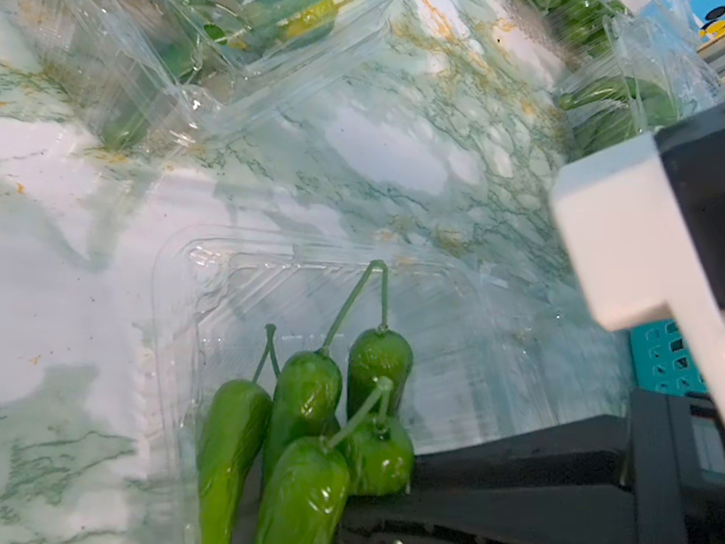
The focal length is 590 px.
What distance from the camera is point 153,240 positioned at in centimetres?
21.4

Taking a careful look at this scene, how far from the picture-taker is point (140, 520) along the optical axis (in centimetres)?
18.1

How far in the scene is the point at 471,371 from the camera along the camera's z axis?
1.025ft

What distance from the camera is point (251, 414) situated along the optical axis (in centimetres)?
19.4

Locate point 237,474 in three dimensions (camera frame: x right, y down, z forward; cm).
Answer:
(-4.0, 6.0, 18.6)

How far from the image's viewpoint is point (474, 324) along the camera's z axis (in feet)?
1.074

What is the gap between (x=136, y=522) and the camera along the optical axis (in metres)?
0.179

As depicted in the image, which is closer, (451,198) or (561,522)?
(561,522)

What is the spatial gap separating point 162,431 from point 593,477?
12.9 centimetres

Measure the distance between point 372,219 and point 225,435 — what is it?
0.467 feet

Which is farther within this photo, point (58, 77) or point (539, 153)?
point (539, 153)

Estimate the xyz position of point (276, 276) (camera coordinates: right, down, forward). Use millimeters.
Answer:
(-37, 1, 248)

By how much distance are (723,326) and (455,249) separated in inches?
8.72

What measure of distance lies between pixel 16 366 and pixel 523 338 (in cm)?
26.6

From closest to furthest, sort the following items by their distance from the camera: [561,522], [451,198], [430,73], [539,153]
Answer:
[561,522] → [451,198] → [430,73] → [539,153]

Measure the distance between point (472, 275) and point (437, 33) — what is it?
16.2 cm

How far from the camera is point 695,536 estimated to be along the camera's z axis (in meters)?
0.144

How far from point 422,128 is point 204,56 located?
0.198m

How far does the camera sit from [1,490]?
156 millimetres

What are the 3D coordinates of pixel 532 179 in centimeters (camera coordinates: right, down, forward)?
(10.9, -5.8, 41.9)

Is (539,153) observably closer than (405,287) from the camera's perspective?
No

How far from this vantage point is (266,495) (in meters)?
0.171

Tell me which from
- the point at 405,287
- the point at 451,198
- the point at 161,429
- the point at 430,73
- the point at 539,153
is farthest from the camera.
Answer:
the point at 539,153
